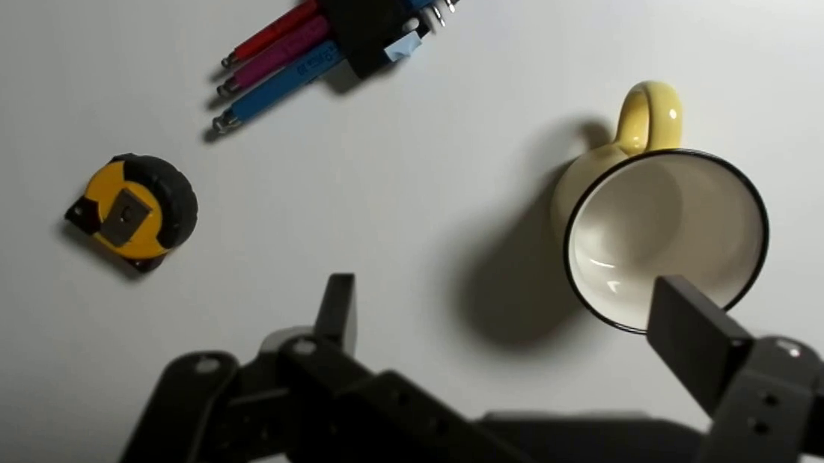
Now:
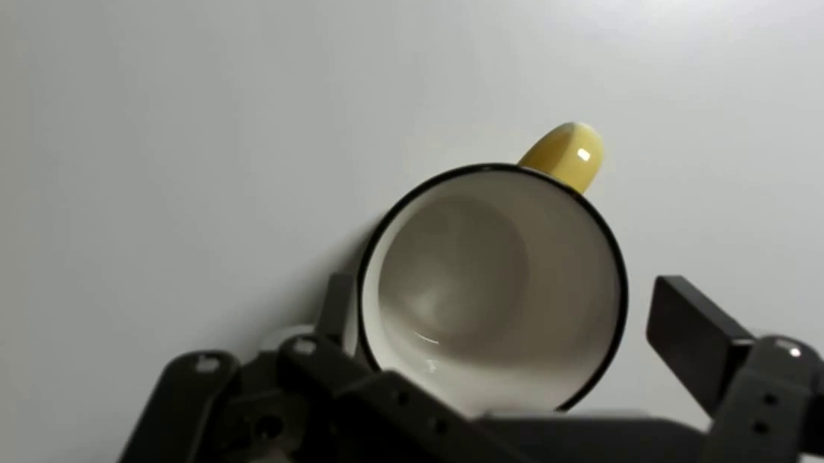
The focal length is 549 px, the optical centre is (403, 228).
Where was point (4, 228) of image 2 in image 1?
hidden
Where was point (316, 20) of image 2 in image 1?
[394, 259]
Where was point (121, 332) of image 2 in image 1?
hidden
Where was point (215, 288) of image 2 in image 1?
hidden
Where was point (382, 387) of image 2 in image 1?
on the gripper
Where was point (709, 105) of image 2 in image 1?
hidden
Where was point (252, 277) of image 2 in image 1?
hidden
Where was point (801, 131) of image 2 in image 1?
[772, 324]
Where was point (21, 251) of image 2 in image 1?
hidden
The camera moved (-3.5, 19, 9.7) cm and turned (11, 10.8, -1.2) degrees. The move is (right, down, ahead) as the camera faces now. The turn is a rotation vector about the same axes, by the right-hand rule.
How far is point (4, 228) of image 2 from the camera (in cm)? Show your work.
Same point in image 1: hidden, so can't triangulate
Estimated depth ≈ 25.5 cm
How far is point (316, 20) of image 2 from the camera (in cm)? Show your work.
Same point in image 1: (394, 259)
Lens distortion: small
Without the rotation = (394, 259) rotated by (-11, -10.8, 1.2) degrees = (285, 368)
Parallax in y = 368 - 20 = 348 px
Pixels from centre = 368 - 228 = 140 px
Depth = (focal length · move down - pixels from centre · move ahead) / parallax = (549 · 19 - 140 · 9.7) / 348 = (10431 - 1358) / 348 = 9073 / 348 = 26.1 cm
